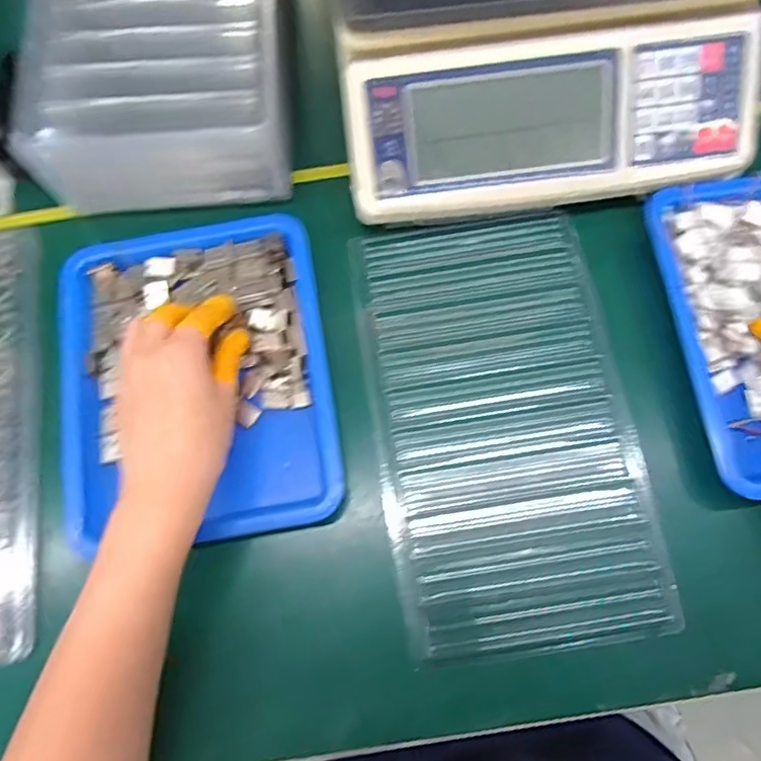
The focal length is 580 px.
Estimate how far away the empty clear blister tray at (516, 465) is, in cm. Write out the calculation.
Opposite edges: (467, 225), (550, 650)
Actual size: about 29.4 cm
Size in pixels = sqrt((550 - 467)^2 + (650 - 225)^2) = 433 px
Distance = focal length * actual size / size in pixels = 580 * 29.4 / 433 = 39.4 cm
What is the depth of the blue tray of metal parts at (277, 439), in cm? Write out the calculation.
Opposite edges: (201, 225), (201, 543)
Actual size: about 21.4 cm
Size in pixels = 543 - 225 = 318 px
Distance = focal length * actual size / size in pixels = 580 * 21.4 / 318 = 39.0 cm
